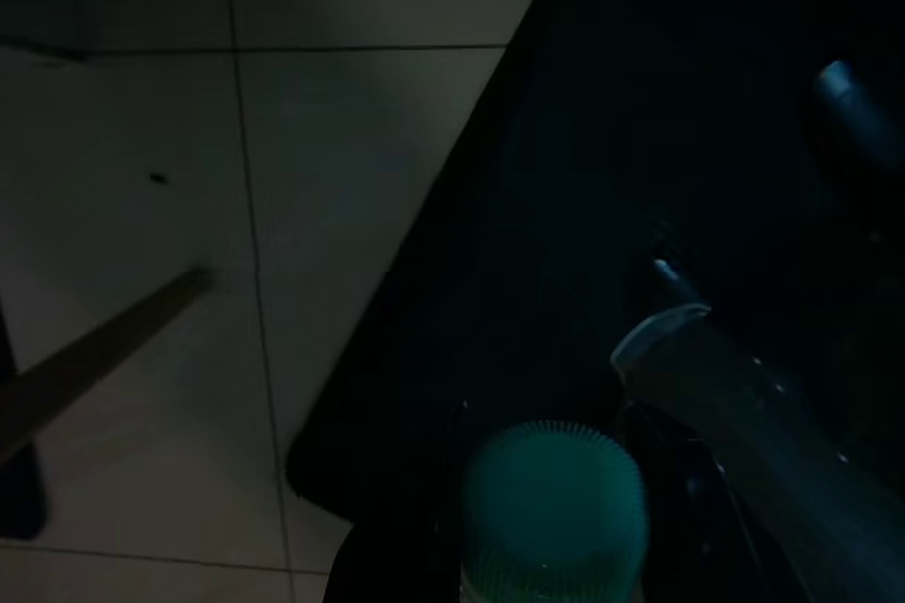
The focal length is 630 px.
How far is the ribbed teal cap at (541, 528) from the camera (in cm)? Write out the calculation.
Real size: about 2.4 cm
Edges: (465, 528), (646, 528)
Apparent size = 646 - 465 = 181 px
Depth = focal length * real size / apparent size = 630 * 2.4 / 181 = 8.4 cm
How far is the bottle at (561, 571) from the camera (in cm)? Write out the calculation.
Real size: about 2.3 cm
Edges: (463, 571), (638, 571)
Apparent size = 638 - 463 = 175 px
Depth = focal length * real size / apparent size = 630 * 2.3 / 175 = 8.3 cm
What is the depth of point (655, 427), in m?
0.09
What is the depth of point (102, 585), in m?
0.83
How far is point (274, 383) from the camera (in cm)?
69.6
